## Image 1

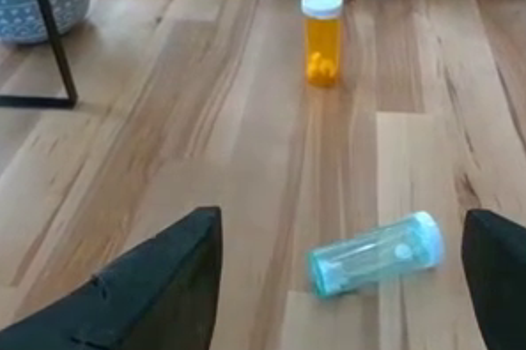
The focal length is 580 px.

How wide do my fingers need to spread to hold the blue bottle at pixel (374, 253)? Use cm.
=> 2
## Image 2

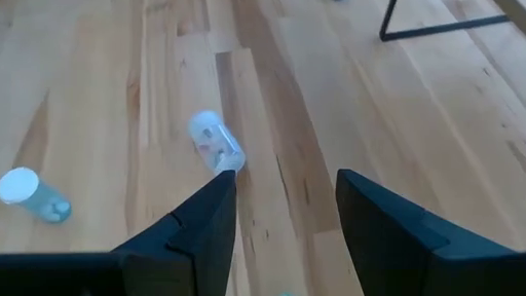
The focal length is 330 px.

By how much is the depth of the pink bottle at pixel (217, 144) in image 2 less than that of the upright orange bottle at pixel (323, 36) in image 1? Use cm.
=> 7
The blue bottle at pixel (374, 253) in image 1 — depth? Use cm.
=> 27
